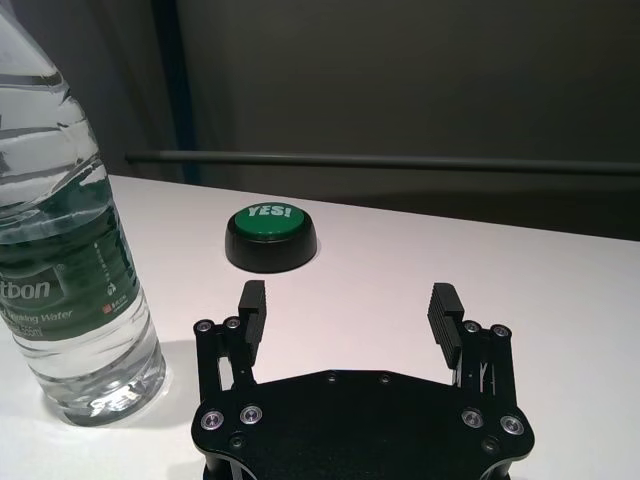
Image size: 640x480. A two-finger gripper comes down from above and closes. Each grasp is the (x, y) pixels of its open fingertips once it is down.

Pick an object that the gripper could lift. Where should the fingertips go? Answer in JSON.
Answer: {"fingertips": [[226, 258], [319, 238]]}

